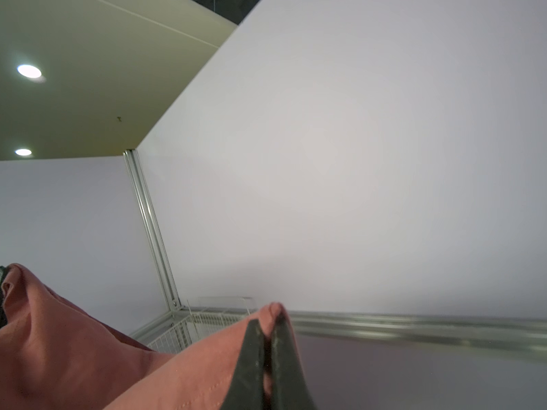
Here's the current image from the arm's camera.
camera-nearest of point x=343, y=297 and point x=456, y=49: point x=456, y=49
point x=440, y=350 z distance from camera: 345 millimeters
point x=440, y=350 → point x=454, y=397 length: 71 millimeters
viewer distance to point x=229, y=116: 491 millimeters
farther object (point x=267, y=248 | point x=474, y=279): point x=267, y=248
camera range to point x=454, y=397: 350 millimeters
